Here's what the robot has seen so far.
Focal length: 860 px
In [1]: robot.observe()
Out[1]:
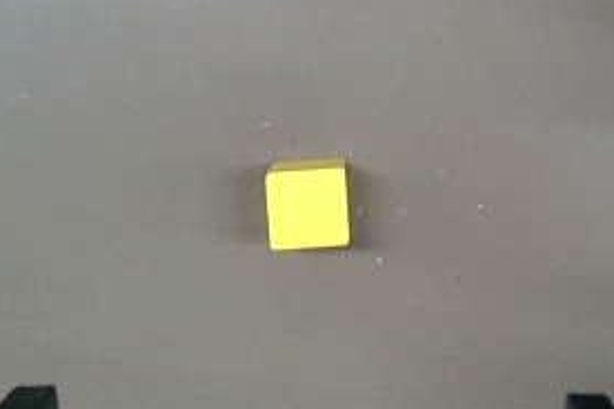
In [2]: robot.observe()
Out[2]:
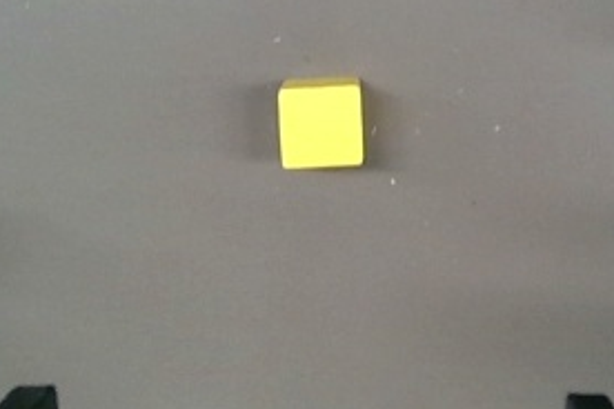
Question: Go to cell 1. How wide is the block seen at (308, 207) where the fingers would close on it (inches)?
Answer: The block seen at (308, 207): about 2.1 inches.

